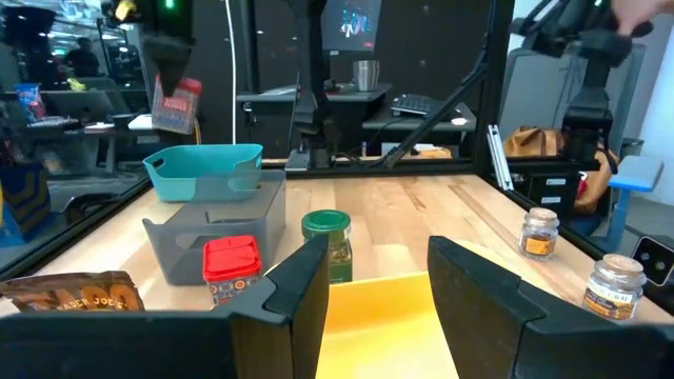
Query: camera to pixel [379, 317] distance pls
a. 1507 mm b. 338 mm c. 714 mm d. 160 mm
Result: b
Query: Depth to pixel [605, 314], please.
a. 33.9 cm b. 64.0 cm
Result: a
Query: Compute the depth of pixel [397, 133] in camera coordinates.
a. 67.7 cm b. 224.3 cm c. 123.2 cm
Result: c
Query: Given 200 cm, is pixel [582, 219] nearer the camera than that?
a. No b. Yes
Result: b
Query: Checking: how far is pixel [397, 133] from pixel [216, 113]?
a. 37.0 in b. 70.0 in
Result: b
